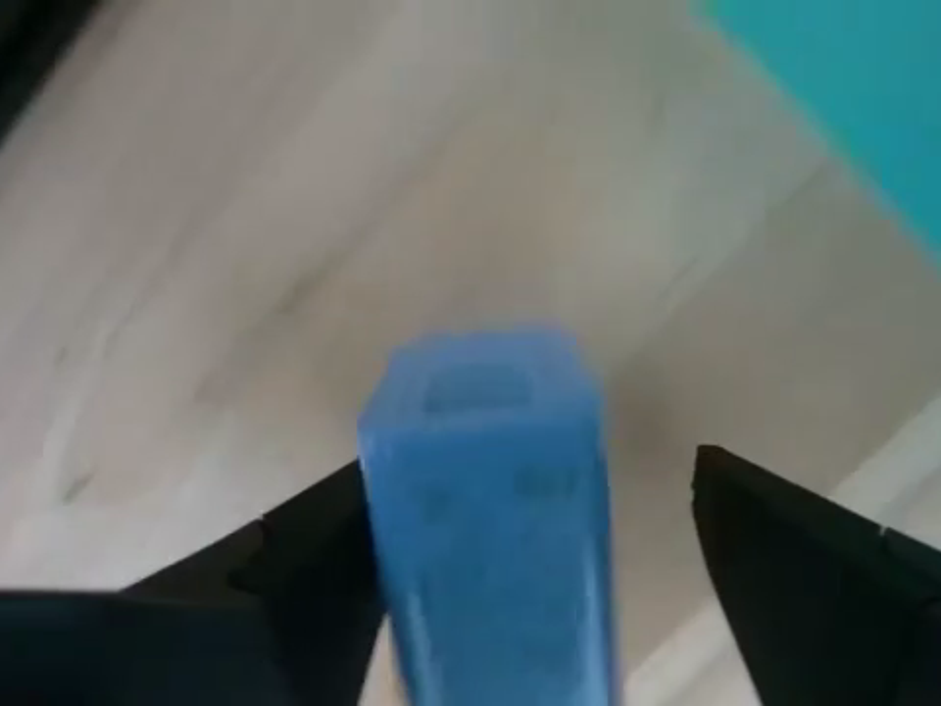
Operator: Is the light blue block at <479, 420> on the left or right of the gripper as seen in the photo?
Robot: left
Operator: Find the depth of the light blue block at <479, 420>. (Unit: cm)
Robot: 7.1
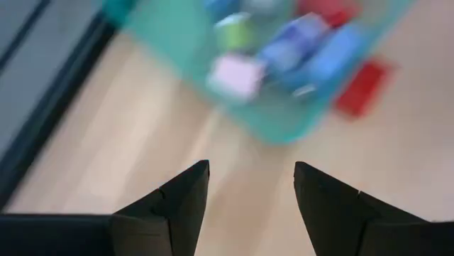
Operator: Is the red block at <355, 99> on the left or right of the gripper as seen in the photo?
Robot: right
Operator: Find the depth of the pink charger cube. (Unit: cm)
Robot: 22.7
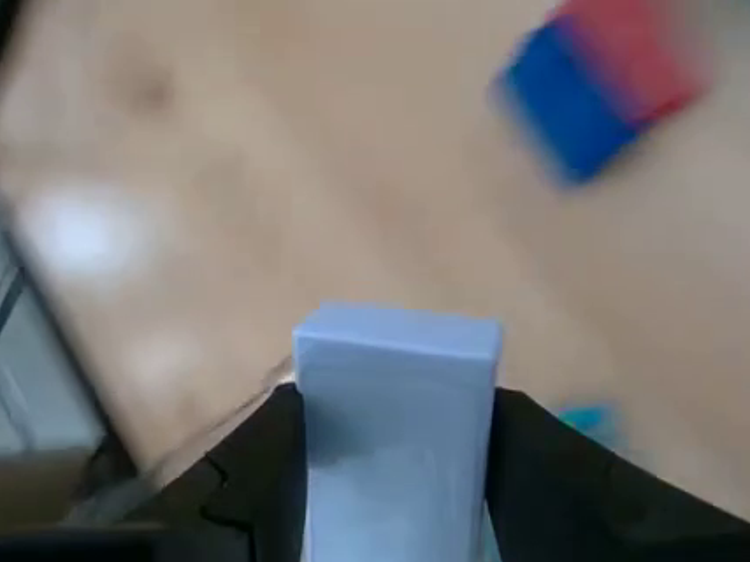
Operator: Is the red block at <619, 27> on the left or right of the gripper as seen in the photo?
Robot: right
Operator: Find the depth of the pale blue block at <396, 366>. (Unit: cm)
Robot: 9.2
